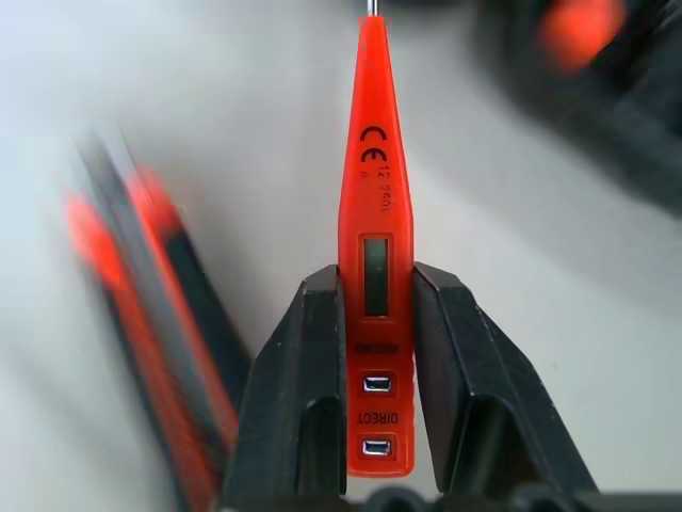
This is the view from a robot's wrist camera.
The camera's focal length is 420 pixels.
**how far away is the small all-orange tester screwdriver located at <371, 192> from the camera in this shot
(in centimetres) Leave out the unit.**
8.9

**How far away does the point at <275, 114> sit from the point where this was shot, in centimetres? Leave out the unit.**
13.8

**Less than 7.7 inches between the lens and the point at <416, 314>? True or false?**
True.

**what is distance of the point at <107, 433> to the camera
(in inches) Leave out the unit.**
4.7

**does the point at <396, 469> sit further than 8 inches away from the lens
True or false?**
False.

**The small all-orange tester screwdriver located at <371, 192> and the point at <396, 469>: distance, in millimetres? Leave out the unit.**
61

